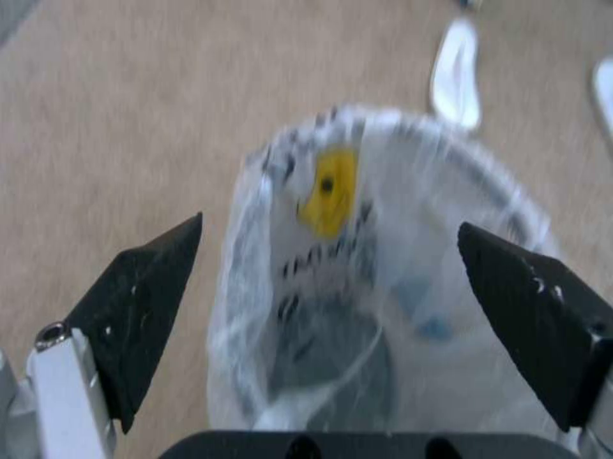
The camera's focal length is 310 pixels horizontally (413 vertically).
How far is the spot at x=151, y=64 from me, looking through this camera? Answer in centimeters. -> Estimated at 57.7 cm.
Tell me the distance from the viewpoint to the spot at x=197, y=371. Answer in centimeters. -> 40.3 cm from the camera.
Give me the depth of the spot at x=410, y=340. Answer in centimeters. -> 38.5 cm from the camera.
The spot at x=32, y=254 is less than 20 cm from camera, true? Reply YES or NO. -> NO
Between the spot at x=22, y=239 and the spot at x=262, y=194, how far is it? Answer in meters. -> About 0.429 m, straight-line.
